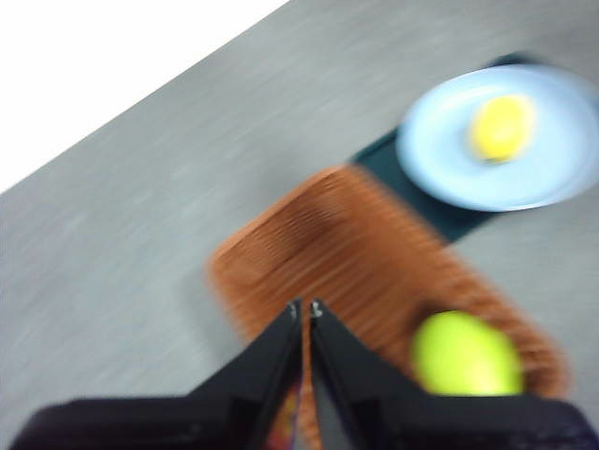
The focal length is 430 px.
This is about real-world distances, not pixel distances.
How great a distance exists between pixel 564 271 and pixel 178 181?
48.4cm

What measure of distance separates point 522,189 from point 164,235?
43.2cm

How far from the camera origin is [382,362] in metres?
0.09

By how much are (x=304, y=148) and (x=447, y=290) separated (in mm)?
276

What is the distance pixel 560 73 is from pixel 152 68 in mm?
585

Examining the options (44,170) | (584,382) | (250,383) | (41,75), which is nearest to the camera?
(250,383)

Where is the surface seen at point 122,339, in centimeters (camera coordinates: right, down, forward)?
(-20.8, 13.5, 51.0)

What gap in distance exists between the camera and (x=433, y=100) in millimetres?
516

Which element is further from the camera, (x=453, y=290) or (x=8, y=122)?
(x=8, y=122)

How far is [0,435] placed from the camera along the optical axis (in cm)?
49.4

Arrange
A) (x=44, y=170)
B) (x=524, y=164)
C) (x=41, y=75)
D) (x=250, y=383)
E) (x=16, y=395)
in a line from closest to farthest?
(x=250, y=383)
(x=524, y=164)
(x=16, y=395)
(x=41, y=75)
(x=44, y=170)

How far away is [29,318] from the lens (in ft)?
1.87

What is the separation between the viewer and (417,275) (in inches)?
16.40

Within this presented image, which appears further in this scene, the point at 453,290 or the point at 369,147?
the point at 369,147

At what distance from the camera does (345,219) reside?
1.591 ft

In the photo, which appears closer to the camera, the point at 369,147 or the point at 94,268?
the point at 369,147

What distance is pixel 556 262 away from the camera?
40.7 centimetres

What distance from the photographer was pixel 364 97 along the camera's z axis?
0.58m

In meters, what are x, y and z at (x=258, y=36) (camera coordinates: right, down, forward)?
(-0.069, -0.317, 0.726)

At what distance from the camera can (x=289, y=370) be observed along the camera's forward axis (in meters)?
0.10

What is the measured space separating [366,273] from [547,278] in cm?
17.0

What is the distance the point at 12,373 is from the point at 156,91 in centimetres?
46.9

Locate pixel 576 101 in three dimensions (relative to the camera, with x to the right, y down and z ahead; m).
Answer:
(0.310, -0.138, 0.477)
